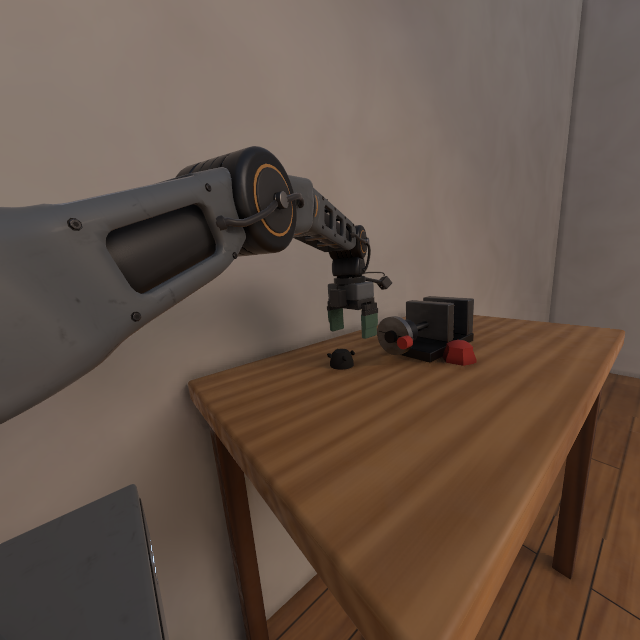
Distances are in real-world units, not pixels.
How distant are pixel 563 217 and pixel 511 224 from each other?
1.14m

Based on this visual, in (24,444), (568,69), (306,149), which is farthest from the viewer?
(568,69)

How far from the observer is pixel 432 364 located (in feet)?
2.01

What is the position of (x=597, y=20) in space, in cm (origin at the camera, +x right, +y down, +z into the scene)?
(204.7, -221.0, 201.2)

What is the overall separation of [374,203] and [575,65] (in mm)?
2690

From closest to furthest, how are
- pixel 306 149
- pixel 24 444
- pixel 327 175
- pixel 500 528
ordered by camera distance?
pixel 500 528
pixel 24 444
pixel 306 149
pixel 327 175

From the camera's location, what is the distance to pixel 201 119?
581 mm

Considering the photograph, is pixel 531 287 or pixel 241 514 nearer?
pixel 241 514

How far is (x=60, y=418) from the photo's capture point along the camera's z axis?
0.50 meters

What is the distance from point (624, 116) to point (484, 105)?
5.394 feet

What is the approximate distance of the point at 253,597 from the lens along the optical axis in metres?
0.72

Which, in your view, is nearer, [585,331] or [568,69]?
[585,331]

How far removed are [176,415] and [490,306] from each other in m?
1.75

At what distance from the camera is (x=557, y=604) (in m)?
0.85

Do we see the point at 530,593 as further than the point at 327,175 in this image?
Yes

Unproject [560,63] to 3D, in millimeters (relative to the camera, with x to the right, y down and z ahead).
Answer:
(1689, -1802, 1915)

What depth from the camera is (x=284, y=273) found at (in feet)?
2.46

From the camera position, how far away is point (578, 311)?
7.839 feet

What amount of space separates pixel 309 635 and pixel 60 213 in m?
1.22

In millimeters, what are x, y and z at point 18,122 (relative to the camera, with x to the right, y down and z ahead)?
(-470, -308, 425)

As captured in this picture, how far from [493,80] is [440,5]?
1.697 ft

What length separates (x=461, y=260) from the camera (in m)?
1.37

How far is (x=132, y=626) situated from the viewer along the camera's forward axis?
184mm
